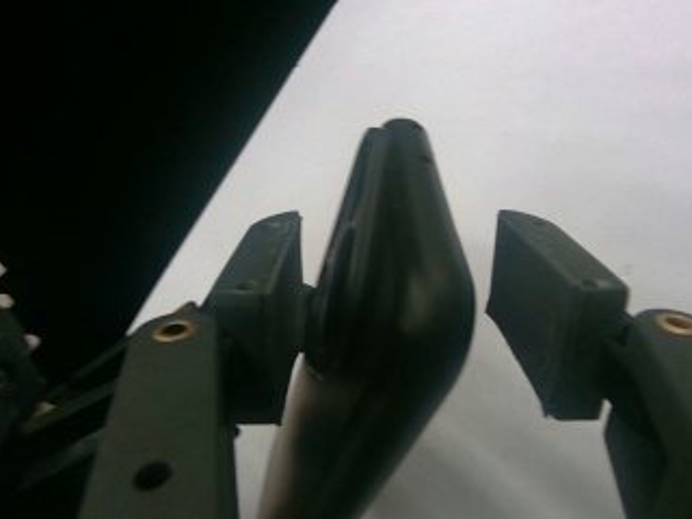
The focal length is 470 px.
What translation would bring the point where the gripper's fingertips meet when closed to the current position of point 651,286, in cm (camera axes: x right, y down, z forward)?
(10.5, 0.4, 6.5)

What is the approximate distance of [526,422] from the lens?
186 mm

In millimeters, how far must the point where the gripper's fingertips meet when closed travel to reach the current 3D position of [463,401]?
118

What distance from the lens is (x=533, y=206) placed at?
22.9 cm

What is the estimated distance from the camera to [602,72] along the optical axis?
0.779 ft

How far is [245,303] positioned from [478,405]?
6.09 inches

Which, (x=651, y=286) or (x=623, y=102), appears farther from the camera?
(x=623, y=102)

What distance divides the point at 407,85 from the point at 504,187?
144 mm

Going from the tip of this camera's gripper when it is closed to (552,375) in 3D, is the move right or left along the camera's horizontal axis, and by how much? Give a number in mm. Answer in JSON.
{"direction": "right", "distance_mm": 24}

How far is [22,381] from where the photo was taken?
154mm

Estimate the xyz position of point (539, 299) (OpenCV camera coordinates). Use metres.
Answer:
(0.037, 0.008, 0.088)

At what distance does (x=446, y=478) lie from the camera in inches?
7.77

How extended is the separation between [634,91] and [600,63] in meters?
0.031

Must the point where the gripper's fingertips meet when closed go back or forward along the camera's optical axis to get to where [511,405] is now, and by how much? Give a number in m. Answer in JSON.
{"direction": "forward", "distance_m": 0.081}

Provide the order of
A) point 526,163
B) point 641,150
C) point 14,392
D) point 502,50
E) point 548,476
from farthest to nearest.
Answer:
point 502,50, point 526,163, point 641,150, point 548,476, point 14,392

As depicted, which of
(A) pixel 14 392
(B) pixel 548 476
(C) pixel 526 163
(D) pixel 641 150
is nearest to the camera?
(A) pixel 14 392

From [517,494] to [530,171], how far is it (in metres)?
0.152

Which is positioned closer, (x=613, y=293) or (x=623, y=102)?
(x=613, y=293)

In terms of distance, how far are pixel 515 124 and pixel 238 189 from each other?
0.285 metres

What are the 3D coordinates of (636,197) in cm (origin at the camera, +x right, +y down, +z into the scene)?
(12.5, -2.7, 19.6)

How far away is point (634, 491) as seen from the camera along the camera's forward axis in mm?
69

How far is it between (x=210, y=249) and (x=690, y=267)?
0.374m

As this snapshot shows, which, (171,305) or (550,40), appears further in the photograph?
(171,305)

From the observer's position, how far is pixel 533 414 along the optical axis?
0.185 meters

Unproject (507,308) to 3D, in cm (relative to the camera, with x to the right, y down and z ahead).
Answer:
(3.8, 1.1, 10.8)

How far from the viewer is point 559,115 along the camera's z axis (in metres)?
0.244

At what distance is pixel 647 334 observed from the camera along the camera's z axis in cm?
6.8
